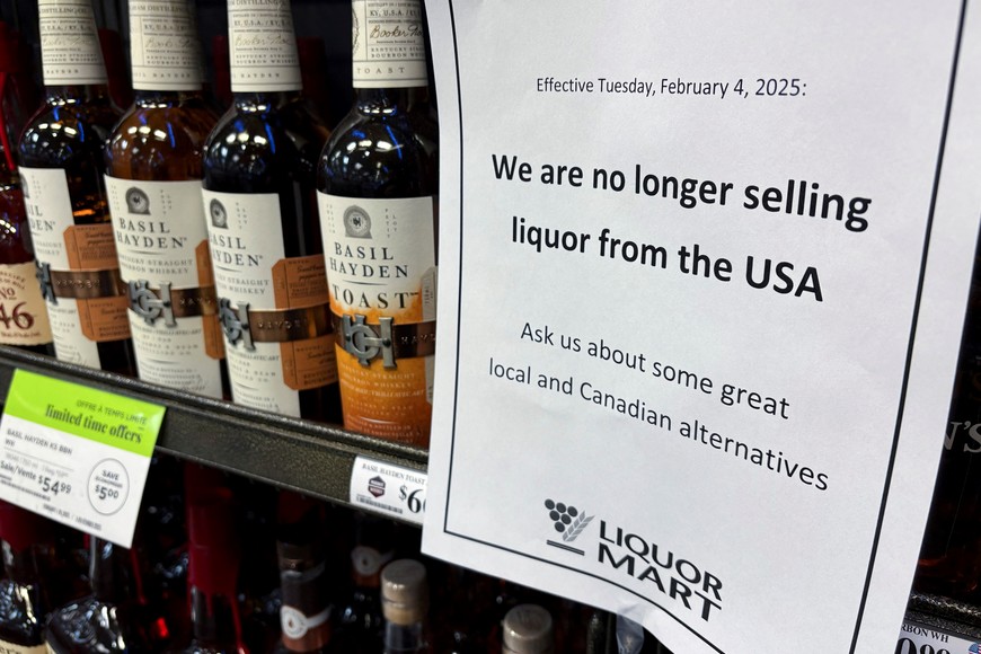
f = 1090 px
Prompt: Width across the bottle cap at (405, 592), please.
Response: 26 millimetres

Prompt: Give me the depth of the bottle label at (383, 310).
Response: 549 millimetres

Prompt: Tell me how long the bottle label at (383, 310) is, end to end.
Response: 121 millimetres

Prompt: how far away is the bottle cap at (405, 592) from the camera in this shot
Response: 602 millimetres

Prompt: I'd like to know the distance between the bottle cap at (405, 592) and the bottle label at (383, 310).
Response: 163 millimetres

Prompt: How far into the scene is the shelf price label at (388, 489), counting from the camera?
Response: 525 millimetres

